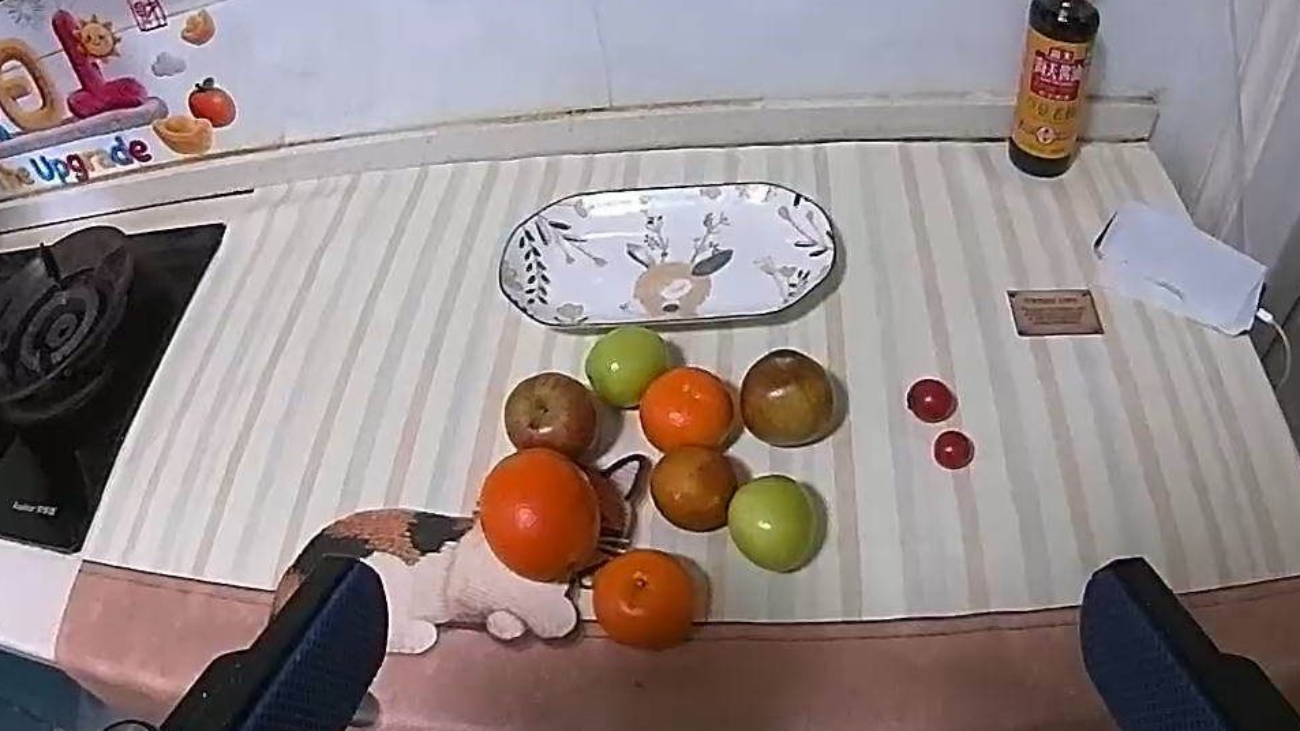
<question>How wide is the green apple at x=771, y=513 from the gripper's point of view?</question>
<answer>5.6cm.</answer>
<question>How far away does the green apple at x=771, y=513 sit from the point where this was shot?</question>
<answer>50.4cm.</answer>
